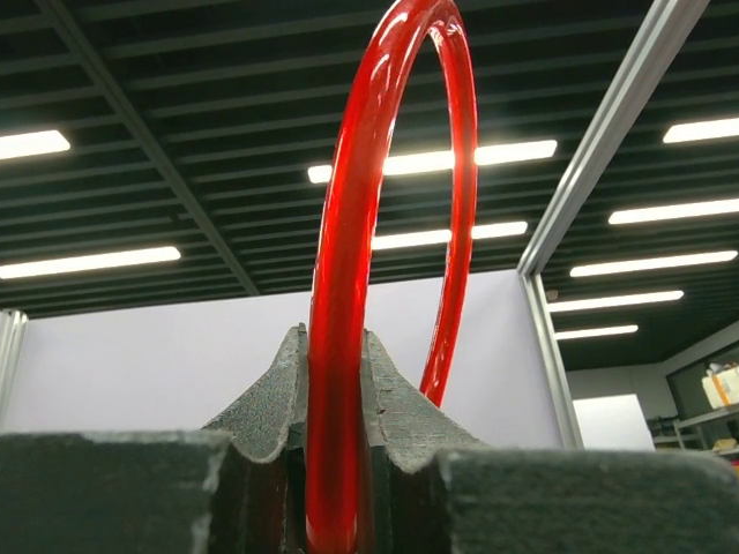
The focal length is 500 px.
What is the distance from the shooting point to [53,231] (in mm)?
2646

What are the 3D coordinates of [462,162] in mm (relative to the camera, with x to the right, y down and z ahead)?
(40, -50, 221)

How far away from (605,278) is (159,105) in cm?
357.5

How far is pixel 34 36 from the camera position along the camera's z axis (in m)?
1.720

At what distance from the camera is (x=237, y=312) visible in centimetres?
95.5

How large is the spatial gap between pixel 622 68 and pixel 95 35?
174.4 cm

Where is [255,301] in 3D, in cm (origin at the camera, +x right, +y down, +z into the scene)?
(-22.2, 4.8, 96.1)

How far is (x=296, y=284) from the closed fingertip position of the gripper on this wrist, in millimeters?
3363

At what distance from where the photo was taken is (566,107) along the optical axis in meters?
2.284

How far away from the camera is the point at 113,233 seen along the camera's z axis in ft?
8.978

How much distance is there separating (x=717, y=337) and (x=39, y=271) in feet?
20.179

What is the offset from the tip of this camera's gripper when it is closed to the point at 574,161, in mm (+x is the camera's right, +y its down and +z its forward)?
(281, -173, 530)

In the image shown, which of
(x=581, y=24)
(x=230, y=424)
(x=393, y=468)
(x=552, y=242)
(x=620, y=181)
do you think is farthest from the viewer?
(x=620, y=181)

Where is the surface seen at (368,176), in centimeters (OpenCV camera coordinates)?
(0.0, -2.3, 11.7)

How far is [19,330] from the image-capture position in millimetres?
952

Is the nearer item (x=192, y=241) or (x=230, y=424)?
(x=230, y=424)

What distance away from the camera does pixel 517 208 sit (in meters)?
2.989

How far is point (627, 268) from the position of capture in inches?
148.91

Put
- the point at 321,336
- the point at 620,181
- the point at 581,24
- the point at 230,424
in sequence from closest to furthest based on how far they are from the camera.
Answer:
the point at 230,424, the point at 321,336, the point at 581,24, the point at 620,181

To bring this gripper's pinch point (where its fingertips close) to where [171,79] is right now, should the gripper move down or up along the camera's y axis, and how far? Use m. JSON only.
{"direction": "up", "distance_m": 0.763}

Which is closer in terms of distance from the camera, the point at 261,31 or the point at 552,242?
the point at 552,242

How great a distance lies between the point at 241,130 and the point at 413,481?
2.263m

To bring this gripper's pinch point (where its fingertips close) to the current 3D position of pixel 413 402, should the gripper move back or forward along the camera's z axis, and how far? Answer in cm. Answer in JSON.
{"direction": "back", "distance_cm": 5.3}

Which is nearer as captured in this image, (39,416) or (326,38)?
(39,416)

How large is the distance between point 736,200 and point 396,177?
6.658ft

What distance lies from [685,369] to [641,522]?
6.691m

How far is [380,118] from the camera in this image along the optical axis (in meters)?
0.120
